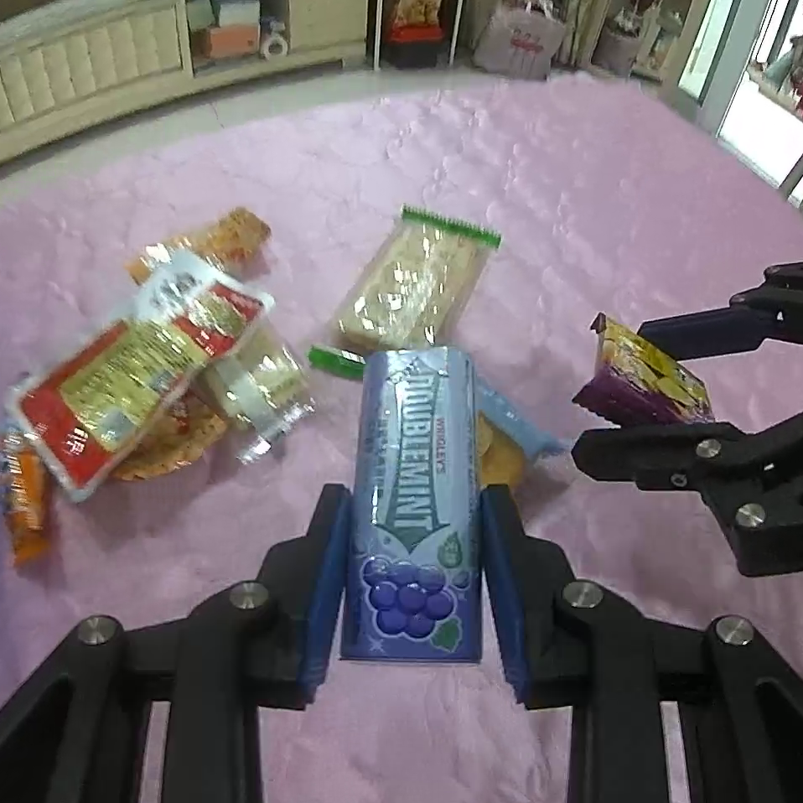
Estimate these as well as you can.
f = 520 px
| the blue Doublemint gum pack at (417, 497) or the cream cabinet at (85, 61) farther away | cream cabinet |
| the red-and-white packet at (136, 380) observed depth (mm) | 219 |
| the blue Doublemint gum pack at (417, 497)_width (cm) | 2.8 |
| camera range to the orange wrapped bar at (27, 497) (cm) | 17.8 |
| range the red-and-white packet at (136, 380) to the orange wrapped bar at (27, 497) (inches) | 3.1 |
